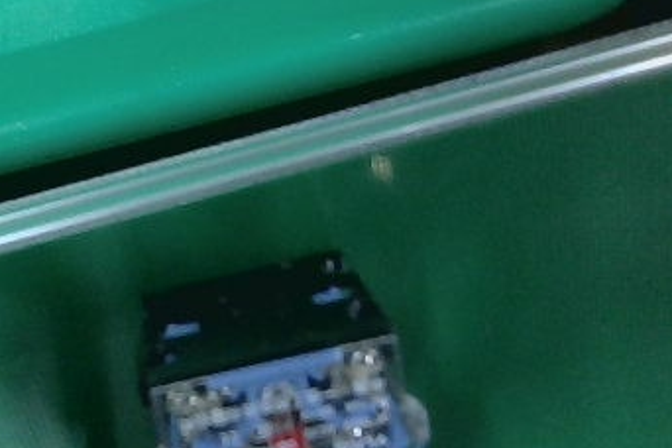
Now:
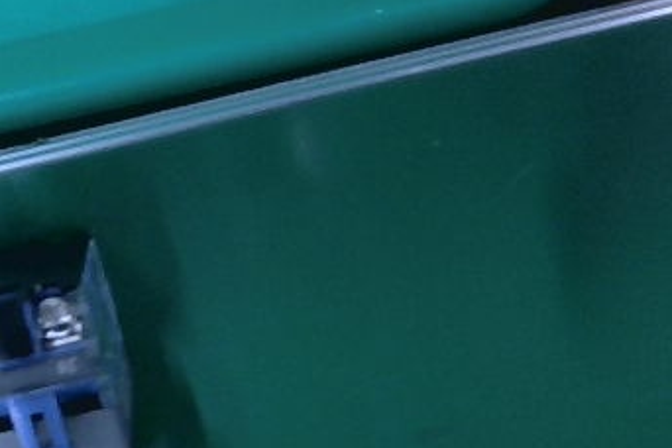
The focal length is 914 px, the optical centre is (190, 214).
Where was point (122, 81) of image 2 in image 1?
[94, 117]
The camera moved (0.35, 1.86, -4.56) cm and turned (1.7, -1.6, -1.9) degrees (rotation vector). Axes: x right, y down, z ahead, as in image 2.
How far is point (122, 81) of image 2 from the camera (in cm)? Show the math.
In image 1: (94, 117)
Lens distortion: small
With the camera's turn undone = (94, 117) rotated by (-1.7, 1.6, 1.9) degrees = (123, 142)
Parallax in y = 142 - 81 = 61 px
Pixels from centre = 142 - 214 = -72 px
Depth = (focal length × move down - pixels from centre × move ahead) / parallax = (914 × 1.86 - (-72) × (-4.56)) / 61 = (1700.04 - 328.32) / 61 = 1371.72 / 61 = 22.5 cm
